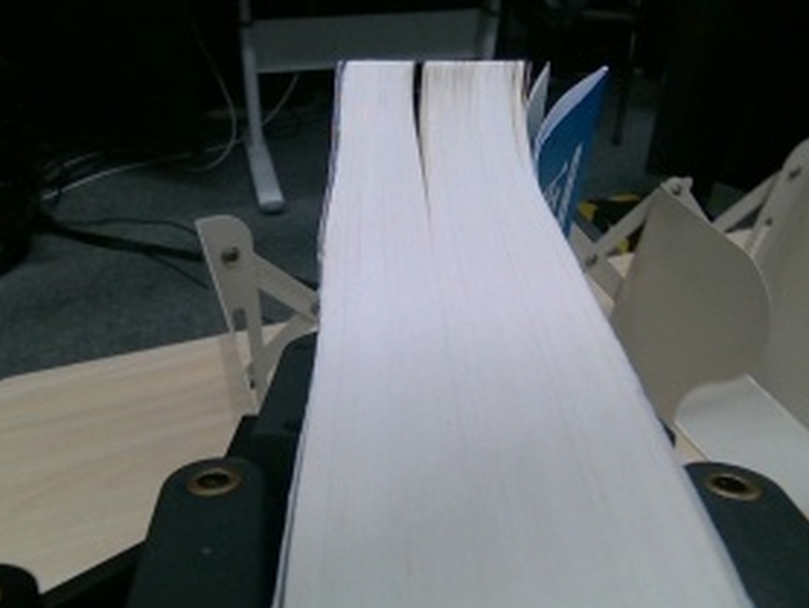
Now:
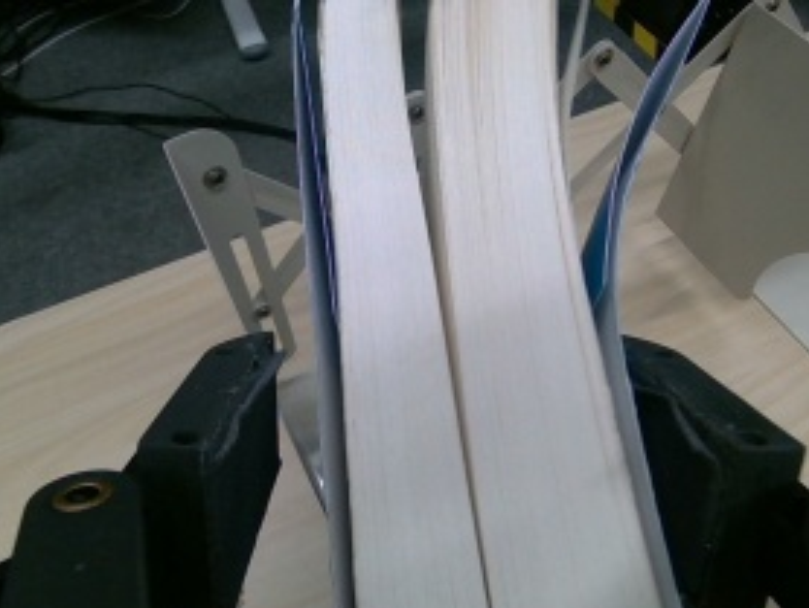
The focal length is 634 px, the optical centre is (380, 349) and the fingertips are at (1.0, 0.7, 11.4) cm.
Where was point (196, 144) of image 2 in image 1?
[220, 226]
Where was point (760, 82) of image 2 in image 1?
[669, 247]
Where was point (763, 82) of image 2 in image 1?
[671, 247]
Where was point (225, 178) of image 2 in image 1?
[238, 258]
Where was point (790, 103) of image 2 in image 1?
[690, 263]
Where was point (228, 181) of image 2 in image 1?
[240, 261]
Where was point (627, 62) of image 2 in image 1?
[577, 230]
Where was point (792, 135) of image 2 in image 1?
[693, 287]
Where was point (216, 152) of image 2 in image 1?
[235, 235]
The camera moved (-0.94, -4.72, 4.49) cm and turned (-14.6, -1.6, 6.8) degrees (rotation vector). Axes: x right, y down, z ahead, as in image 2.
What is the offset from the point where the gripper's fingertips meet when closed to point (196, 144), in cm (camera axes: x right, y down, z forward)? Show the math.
In image 1: (220, 226)
Lens distortion: small
With the camera's turn undone = (220, 226) rotated by (14.6, 1.6, -6.8) degrees = (202, 69)
Shift in y = 69 - 144 = -75 px
Pixels from centre = 69 - 349 = -280 px
Depth = (focal length * move down - pixels from centre * move ahead) / shift = (634 * (-4.72) - (-280) * 4.49) / (-75) = (-2992.48 - (-1257.2)) / (-75) = -1735.28 / (-75) = 23.1 cm
Right of the camera = (x - centre x) * depth / focal length = (196 - 380) * 23.1 / 634 = -6.7 cm
Down from the camera = (y - centre y) * depth / focal length = (144 - 349) * 23.1 / 634 = -7.5 cm
Offset = (right, down, depth) - fingertips = (-6.7, -7.5, 23.1) - (1.0, 0.7, 11.4) = (-7.7, -8.2, 11.7) cm
Would closing now pinch that exact spot? no
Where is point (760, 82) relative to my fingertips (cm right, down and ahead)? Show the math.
In image 1: (669, 247)
Lens distortion: small
With the camera's turn undone = (669, 247) rotated by (14.6, 1.6, -6.8) degrees = (691, 28)
Shift in x = 691 - 760 = -69 px
Pixels from centre = 691 - 380 = 311 px
Depth = (focal length * move right - pixels from centre * move ahead) / shift = (634 * (-0.94) - 311 * 4.49) / (-69) = (-595.96 - 1396.39) / (-69) = -1992.35 / (-69) = 28.9 cm
Right of the camera: about 17.5 cm
Down from the camera: about -12.4 cm
Offset = (right, down, depth) - fingertips = (17.5, -12.4, 28.9) - (1.0, 0.7, 11.4) = (16.5, -13.1, 17.5) cm
Would closing now pinch that exact spot? no
